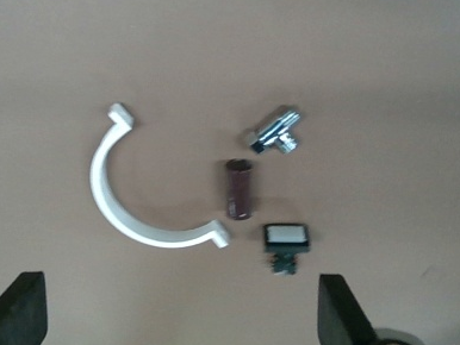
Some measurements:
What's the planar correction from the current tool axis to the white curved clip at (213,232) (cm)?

Right: 1.3 cm, then down: 8.9 cm

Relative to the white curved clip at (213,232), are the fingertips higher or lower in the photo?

Lower

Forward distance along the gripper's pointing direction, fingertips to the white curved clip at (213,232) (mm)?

348 mm

